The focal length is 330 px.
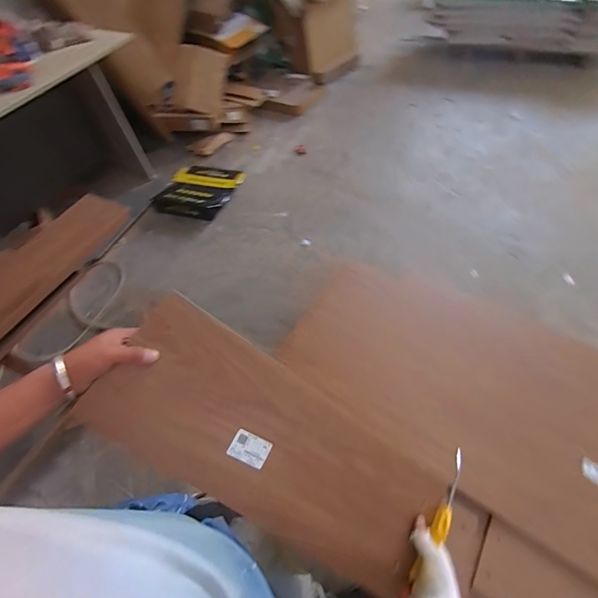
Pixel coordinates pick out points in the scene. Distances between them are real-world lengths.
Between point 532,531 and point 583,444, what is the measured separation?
0.34 m

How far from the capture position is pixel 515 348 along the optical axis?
143.5 cm

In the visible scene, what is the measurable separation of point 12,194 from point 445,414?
7.901 feet

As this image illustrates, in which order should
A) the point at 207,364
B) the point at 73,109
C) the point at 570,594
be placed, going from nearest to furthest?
the point at 207,364, the point at 570,594, the point at 73,109

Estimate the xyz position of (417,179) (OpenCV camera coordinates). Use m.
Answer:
(0.753, -0.761, 2.082)

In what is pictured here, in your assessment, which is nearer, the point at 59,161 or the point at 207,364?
the point at 207,364

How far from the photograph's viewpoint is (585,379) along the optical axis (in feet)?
4.02

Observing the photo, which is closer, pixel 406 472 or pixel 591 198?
pixel 406 472

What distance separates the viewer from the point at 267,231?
196.3 cm

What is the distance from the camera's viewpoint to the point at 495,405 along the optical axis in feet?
4.44

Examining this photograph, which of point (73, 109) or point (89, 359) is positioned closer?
point (89, 359)

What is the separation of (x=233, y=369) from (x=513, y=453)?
47.54 inches

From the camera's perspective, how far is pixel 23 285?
935 mm

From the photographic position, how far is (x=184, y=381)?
1.671 ft

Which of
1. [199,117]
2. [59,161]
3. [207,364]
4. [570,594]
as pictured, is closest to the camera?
[207,364]

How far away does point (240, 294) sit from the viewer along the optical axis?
178.7 centimetres

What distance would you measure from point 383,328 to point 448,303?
0.34m

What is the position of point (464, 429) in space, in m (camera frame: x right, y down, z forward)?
(0.680, 0.535, 1.355)

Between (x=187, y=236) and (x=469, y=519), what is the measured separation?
1.85 metres

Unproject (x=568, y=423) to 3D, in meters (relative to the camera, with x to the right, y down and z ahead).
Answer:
(0.965, 0.445, 1.169)

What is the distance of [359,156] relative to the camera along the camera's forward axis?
2.25 m

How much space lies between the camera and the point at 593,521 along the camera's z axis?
3.188 feet

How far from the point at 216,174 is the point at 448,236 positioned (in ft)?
4.96
